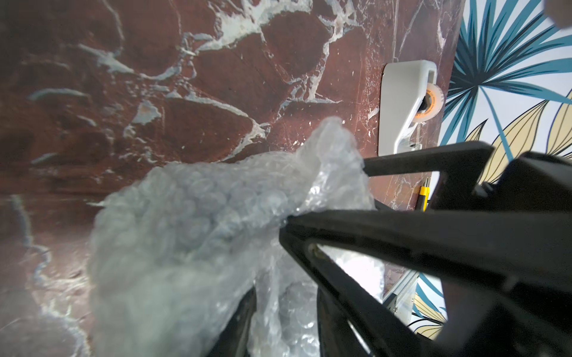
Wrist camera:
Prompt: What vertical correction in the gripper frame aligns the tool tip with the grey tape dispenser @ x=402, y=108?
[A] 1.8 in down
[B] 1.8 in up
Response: [B]

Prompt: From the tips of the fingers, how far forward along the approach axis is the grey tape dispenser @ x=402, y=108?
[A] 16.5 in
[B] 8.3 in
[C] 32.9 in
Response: [B]

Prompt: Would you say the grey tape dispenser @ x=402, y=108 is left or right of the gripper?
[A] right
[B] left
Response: [A]

